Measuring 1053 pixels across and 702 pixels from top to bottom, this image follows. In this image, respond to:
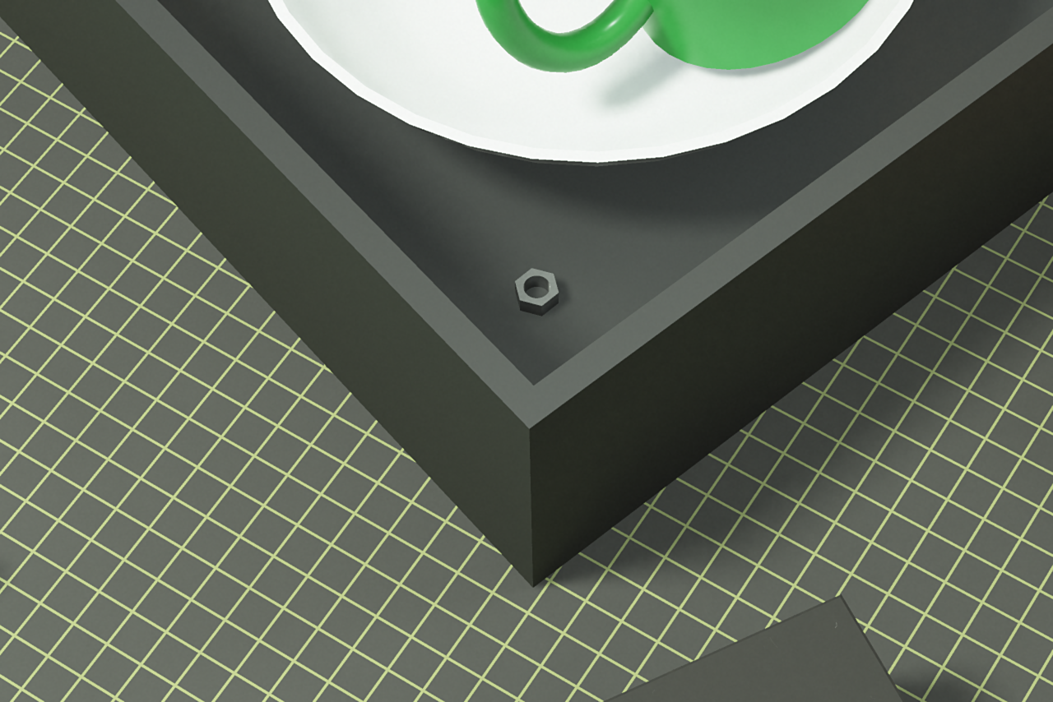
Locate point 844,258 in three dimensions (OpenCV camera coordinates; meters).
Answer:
(0.072, -0.021, 0.606)

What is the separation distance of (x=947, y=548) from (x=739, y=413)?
57mm

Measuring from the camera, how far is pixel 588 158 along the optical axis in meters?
0.625

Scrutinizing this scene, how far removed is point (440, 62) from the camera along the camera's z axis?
683 millimetres

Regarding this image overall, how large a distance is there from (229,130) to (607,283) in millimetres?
108

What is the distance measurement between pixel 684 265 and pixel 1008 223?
82mm

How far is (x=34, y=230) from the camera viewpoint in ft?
2.195

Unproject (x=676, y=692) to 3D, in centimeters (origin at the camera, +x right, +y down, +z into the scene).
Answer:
(3.1, 7.0, 55.1)

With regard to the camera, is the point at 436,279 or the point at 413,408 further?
the point at 436,279

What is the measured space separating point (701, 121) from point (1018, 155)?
0.258 ft

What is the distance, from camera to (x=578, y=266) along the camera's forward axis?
2.158 feet

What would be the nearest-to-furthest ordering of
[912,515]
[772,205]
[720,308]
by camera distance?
1. [720,308]
2. [912,515]
3. [772,205]

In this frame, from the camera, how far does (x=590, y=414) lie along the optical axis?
22.39 inches

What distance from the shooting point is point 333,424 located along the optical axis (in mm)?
639

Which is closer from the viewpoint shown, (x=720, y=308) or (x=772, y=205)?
(x=720, y=308)

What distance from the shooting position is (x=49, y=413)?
64.2 centimetres

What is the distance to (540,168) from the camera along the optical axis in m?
0.673

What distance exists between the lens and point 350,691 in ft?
1.981

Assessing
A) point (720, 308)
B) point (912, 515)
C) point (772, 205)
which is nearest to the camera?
point (720, 308)

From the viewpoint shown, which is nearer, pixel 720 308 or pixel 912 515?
pixel 720 308

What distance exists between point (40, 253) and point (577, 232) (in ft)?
0.438

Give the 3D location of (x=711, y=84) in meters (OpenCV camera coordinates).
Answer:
(0.047, -0.068, 0.679)

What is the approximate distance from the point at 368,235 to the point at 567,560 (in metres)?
0.095
